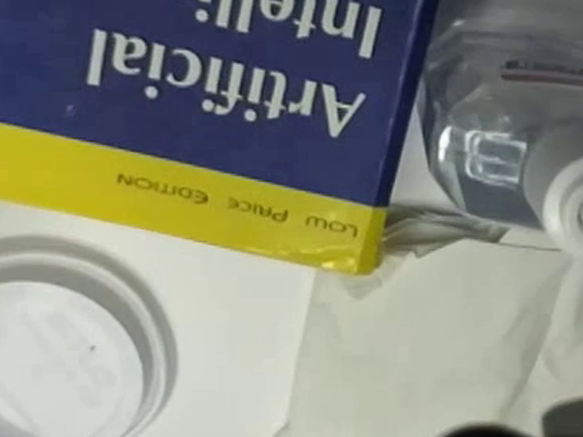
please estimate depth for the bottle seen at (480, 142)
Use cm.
Around 27.5 cm.
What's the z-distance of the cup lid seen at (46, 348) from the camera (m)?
It's roughly 0.392 m from the lens.
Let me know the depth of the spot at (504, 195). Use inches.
10.8 in from the camera.
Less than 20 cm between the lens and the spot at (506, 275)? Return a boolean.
false
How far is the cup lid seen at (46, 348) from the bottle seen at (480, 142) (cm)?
approx 19.1 cm
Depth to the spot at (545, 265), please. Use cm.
The camera is 38.3 cm from the spot at (545, 265).
